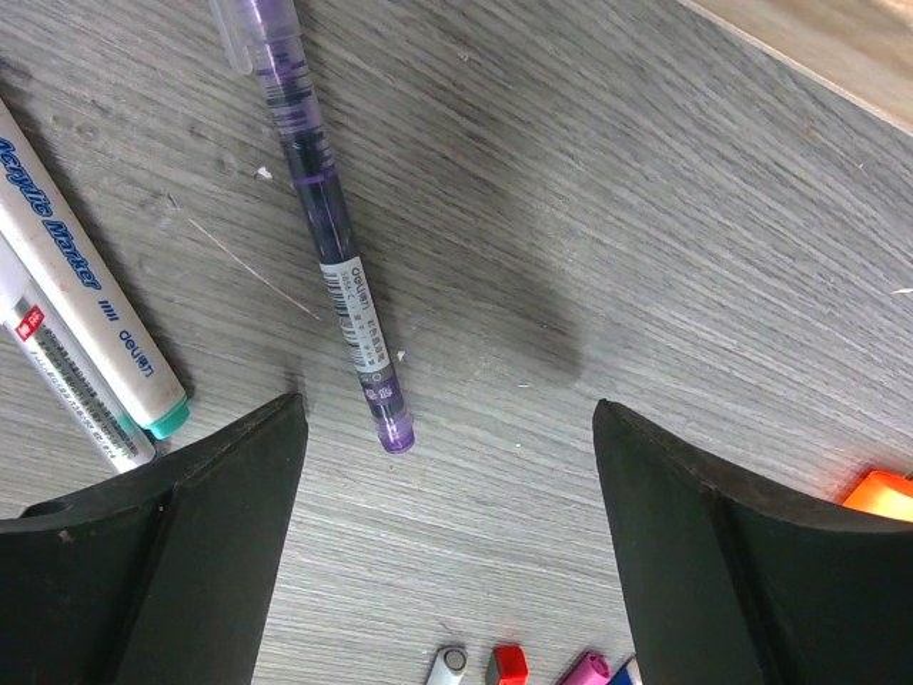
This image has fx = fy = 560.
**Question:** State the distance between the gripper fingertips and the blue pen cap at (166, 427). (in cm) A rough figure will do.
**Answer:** 7 cm

